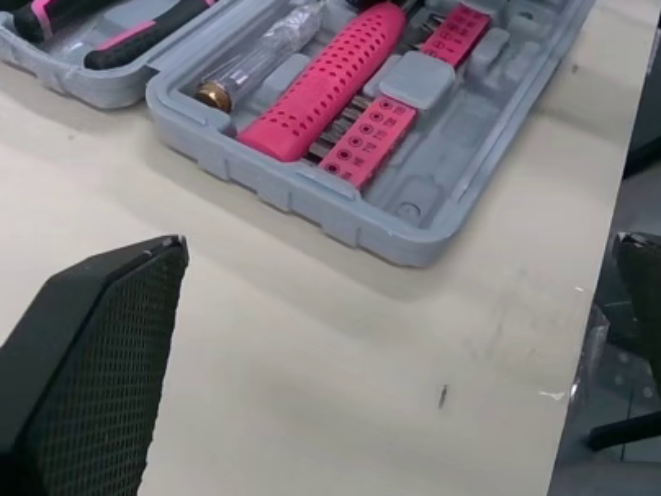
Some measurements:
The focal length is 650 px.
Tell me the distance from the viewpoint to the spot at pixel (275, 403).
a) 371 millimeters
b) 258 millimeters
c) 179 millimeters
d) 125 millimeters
c)
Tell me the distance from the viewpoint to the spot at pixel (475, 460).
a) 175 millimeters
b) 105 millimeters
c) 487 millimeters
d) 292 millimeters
a)
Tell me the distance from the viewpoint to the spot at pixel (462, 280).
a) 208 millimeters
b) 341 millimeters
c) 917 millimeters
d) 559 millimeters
a)
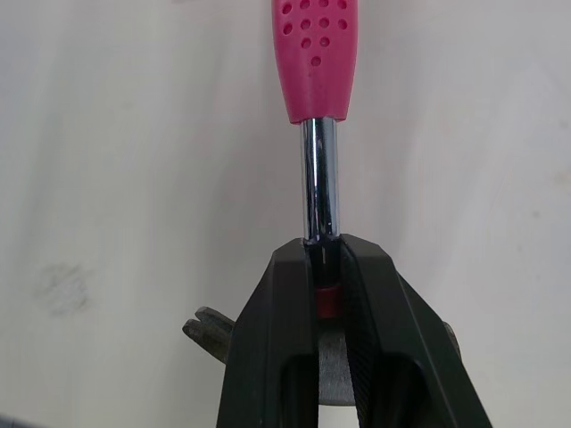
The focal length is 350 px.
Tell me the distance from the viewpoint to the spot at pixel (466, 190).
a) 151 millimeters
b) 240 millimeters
a)
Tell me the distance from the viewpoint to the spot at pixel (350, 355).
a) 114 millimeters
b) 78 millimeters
b)
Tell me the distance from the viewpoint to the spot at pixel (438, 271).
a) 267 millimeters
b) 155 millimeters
b)
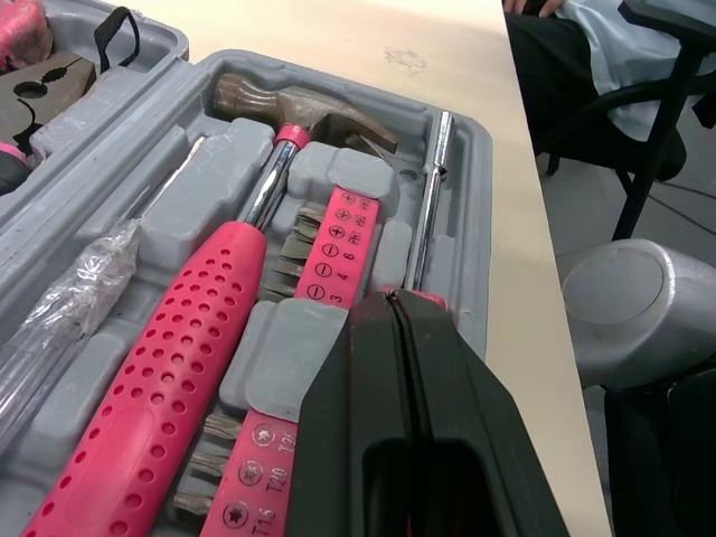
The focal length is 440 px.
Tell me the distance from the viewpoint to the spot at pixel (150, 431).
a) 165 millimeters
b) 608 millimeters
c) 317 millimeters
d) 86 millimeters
d)
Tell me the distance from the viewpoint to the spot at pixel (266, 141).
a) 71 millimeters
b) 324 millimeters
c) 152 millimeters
c)
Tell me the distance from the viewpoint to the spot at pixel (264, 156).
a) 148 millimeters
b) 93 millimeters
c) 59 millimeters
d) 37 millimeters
a)
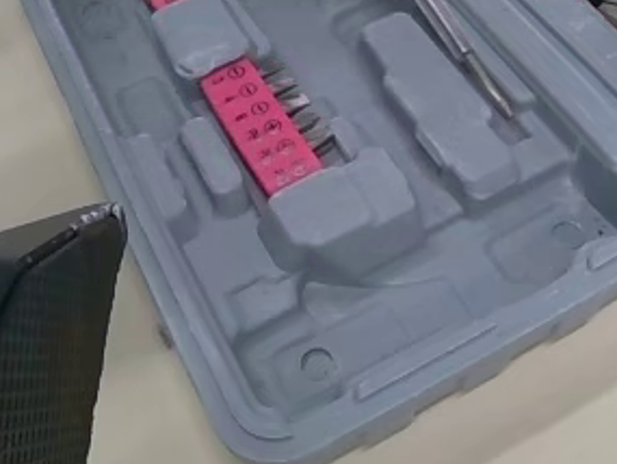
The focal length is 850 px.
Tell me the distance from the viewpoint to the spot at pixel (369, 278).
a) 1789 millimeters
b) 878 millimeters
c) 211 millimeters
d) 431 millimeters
c)
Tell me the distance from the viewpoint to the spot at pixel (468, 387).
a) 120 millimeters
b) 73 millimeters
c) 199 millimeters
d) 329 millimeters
c)
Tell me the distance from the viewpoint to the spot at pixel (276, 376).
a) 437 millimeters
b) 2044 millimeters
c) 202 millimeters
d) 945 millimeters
c)
